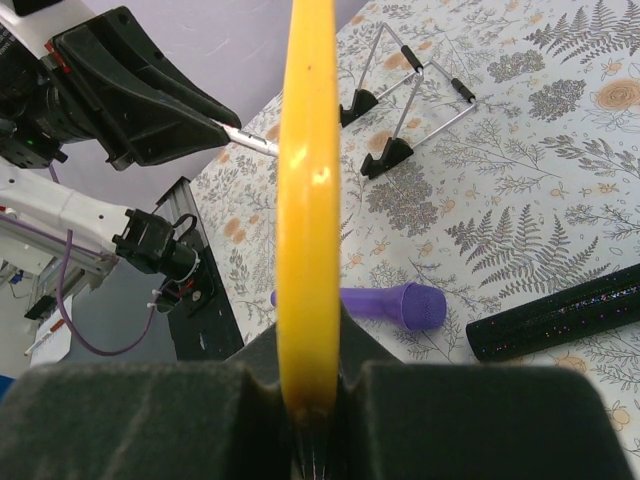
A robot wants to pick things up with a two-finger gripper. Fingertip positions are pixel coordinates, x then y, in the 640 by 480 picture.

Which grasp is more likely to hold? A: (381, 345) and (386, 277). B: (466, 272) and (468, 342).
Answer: A

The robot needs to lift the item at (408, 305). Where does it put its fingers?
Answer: [[387, 348], [406, 275]]

